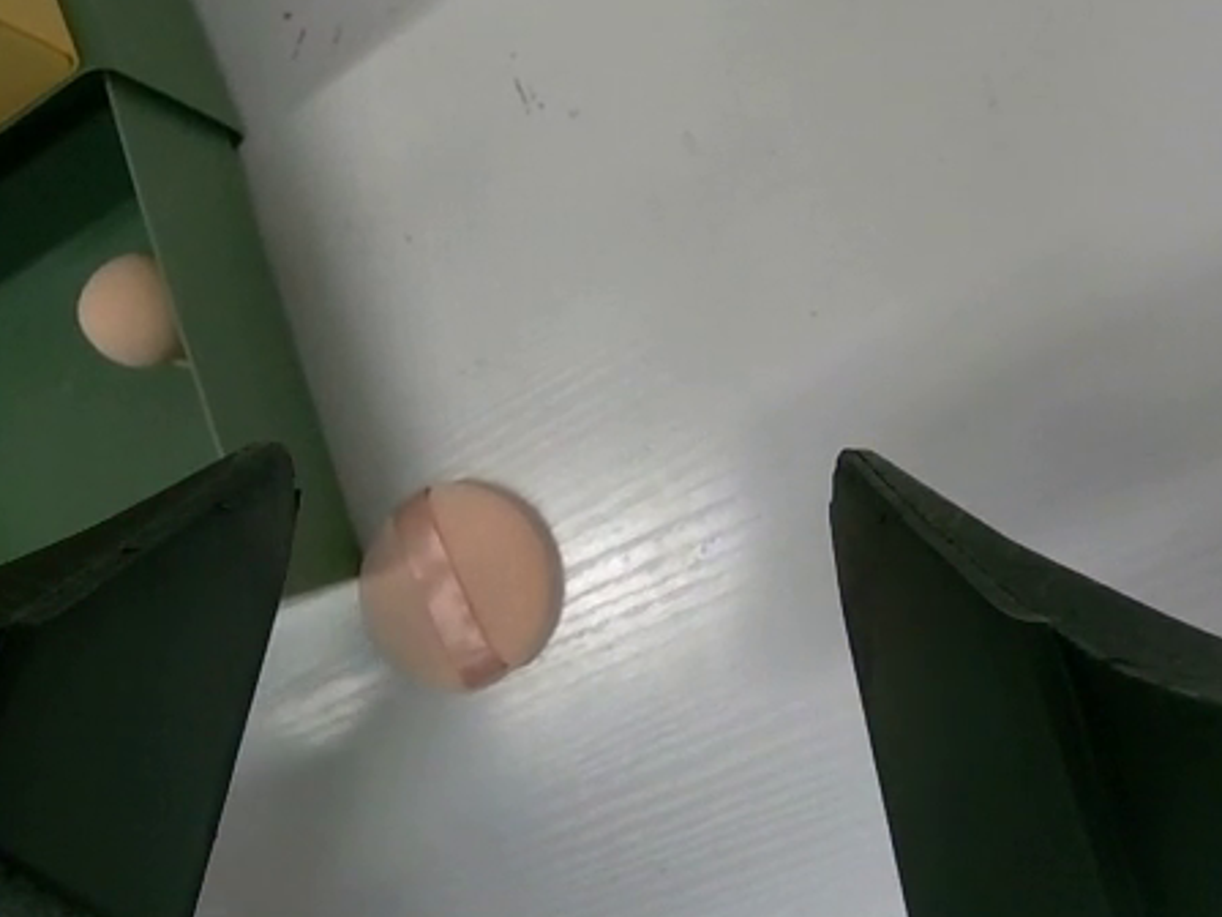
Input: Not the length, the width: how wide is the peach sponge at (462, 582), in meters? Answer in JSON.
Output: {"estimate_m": 0.06}
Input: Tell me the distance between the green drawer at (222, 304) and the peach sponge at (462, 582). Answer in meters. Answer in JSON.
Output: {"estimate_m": 0.11}
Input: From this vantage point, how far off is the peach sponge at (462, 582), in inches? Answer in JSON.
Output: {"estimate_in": 12}
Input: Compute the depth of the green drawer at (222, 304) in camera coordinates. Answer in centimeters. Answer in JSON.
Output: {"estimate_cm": 31}
